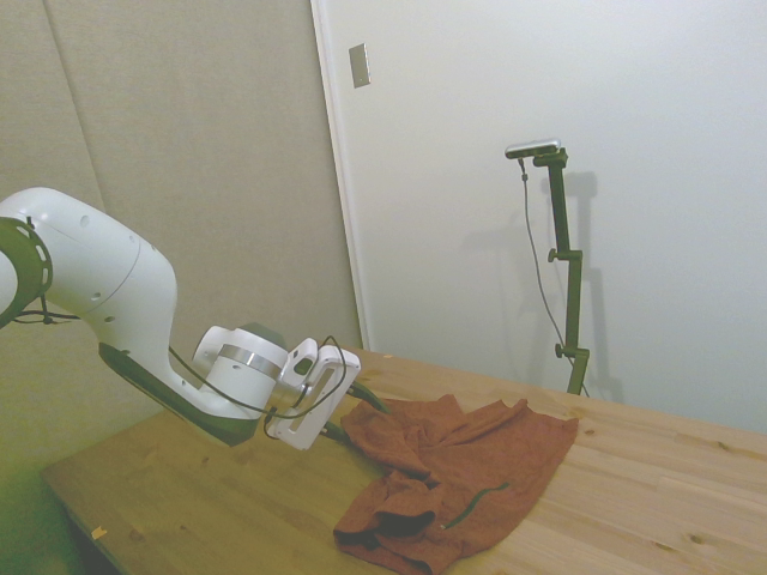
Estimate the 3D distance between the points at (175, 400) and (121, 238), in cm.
21.3
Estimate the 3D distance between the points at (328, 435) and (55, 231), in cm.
56.1
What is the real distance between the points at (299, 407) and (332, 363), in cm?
10.4
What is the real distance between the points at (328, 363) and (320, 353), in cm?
2.2
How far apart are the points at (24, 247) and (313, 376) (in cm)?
48.1
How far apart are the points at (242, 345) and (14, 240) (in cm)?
33.7
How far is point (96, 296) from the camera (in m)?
0.485
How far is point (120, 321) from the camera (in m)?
0.514
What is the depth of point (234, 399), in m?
0.653
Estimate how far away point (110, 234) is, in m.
0.490
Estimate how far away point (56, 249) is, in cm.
44.6
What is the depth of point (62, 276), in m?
0.457
